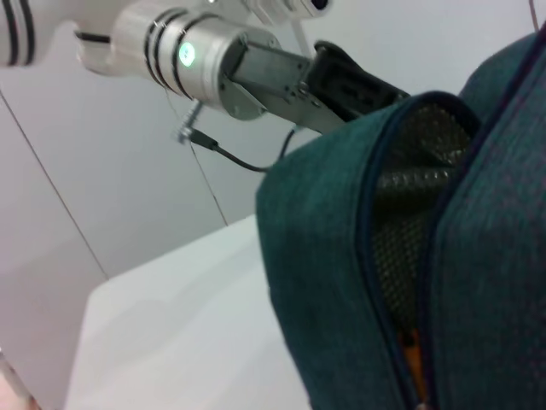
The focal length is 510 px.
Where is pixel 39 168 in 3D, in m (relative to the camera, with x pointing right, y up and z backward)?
(-0.557, 0.089, -1.213)

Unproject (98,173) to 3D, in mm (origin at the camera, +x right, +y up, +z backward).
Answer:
(-430, 79, -1237)

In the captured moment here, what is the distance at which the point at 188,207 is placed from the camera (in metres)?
1.319

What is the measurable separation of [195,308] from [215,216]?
84.4 centimetres

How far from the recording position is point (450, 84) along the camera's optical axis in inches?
28.66

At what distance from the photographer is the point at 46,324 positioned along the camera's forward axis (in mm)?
1389

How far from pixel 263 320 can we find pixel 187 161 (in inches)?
34.52

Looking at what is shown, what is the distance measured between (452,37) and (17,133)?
0.957 meters

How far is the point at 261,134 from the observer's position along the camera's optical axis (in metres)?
1.278

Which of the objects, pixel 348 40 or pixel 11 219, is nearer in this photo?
pixel 348 40

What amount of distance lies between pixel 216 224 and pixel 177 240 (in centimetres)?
10.8

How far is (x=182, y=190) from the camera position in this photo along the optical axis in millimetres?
1298

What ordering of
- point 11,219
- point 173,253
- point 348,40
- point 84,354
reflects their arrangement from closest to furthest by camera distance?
point 84,354, point 173,253, point 348,40, point 11,219

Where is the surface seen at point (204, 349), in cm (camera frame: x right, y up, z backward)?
(-6.3, -12.1, -43.7)

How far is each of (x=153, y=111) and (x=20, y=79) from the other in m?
0.282

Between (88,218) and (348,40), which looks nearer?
(348,40)

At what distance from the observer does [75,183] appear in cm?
123.5

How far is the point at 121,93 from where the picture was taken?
1175mm

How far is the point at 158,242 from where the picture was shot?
4.391ft

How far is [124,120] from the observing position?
120.0 centimetres

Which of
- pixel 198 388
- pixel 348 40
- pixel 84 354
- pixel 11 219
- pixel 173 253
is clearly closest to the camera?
pixel 198 388

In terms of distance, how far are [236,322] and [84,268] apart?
99.0cm
